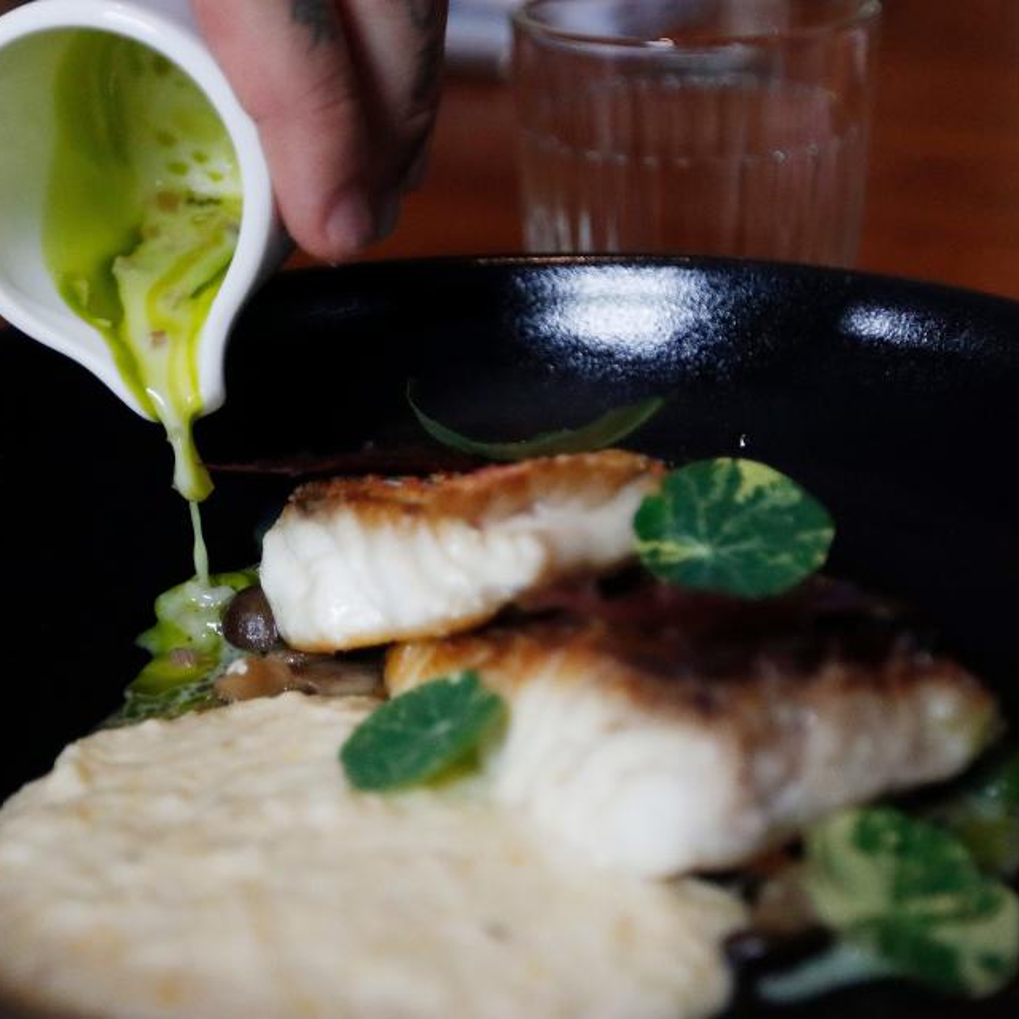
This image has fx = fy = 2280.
Input: checking depth order, the green garnish located at (905, 909) or the nasturtium leaf located at (543, 441) nearer the camera?
(A) the nasturtium leaf (B) the green garnish
Output: (B) the green garnish
Input: Looking at this photo, what's the depth of the seared fish fillet located at (710, 718)?
(A) 47.0 cm (B) 18.1 cm (C) 29.2 cm (D) 11.2 cm
Output: (C) 29.2 cm
Input: I'd like the distance from the camera to point (78, 250).
(A) 76.8 cm (B) 37.1 cm
Output: (B) 37.1 cm
